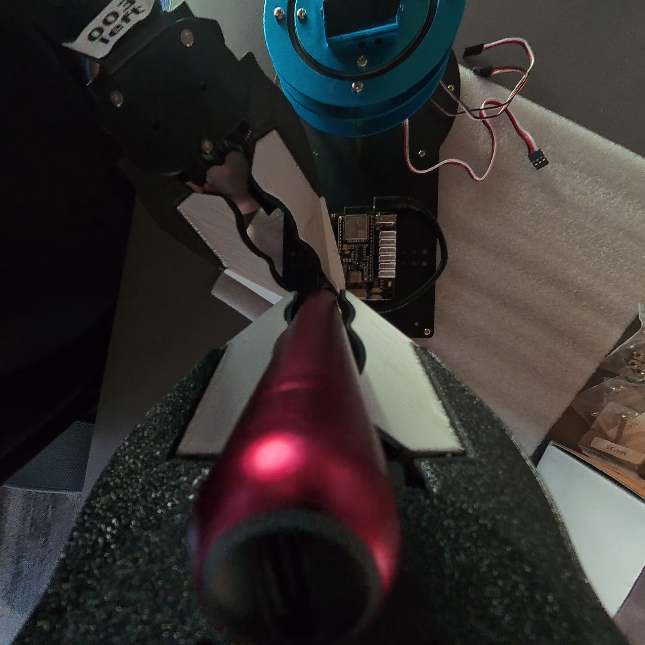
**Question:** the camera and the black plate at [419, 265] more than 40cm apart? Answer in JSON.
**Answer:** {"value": false}

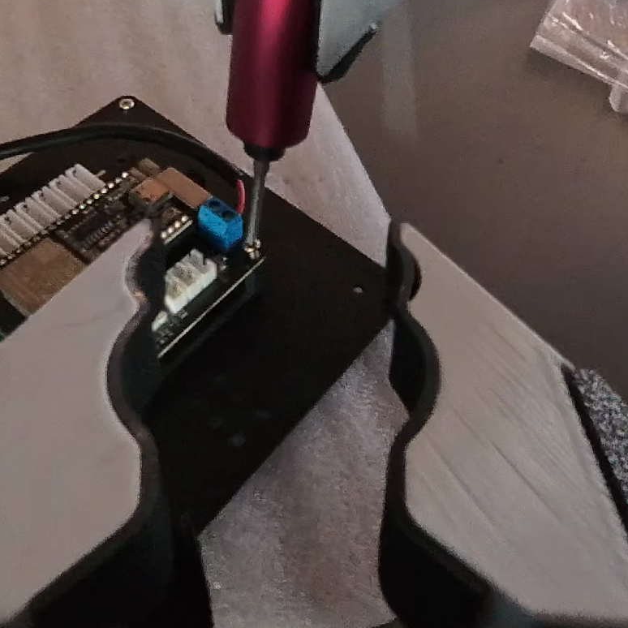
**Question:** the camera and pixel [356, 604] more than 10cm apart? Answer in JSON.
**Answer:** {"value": true}

